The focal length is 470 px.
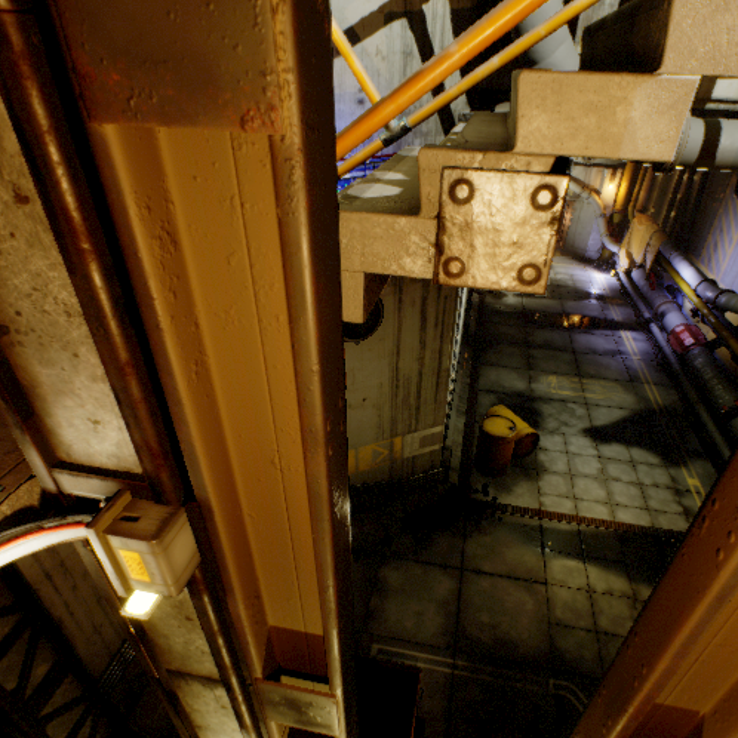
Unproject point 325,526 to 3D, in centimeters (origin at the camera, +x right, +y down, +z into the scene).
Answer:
(-15, 56, 165)

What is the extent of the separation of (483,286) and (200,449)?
122 centimetres

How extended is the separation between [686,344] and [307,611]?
1578 cm

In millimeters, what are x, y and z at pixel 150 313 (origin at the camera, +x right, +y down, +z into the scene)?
(-591, -146, 1346)

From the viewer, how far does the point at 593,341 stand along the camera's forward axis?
15.8 m

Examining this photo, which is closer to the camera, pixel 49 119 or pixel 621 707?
pixel 49 119

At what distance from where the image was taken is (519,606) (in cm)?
765

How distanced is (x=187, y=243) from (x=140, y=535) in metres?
1.03

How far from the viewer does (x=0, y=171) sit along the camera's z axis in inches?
52.0

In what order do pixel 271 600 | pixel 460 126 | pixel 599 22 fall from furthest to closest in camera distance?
pixel 460 126 → pixel 599 22 → pixel 271 600

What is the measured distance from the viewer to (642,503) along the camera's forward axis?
958cm

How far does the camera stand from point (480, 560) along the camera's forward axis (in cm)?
845

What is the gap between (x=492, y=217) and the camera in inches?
69.8

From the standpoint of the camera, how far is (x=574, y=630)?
23.9ft

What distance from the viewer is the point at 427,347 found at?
761 centimetres

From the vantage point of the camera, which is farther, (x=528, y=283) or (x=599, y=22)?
(x=599, y=22)

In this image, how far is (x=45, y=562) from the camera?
182 inches

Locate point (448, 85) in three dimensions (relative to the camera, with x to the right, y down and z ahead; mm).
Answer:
(957, -3331, 5798)

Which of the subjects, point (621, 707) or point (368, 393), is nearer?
point (621, 707)

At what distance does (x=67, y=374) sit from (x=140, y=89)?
101cm

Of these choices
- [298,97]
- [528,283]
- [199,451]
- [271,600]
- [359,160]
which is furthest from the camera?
[359,160]

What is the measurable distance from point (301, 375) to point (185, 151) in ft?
2.07

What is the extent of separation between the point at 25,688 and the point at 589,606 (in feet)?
25.2
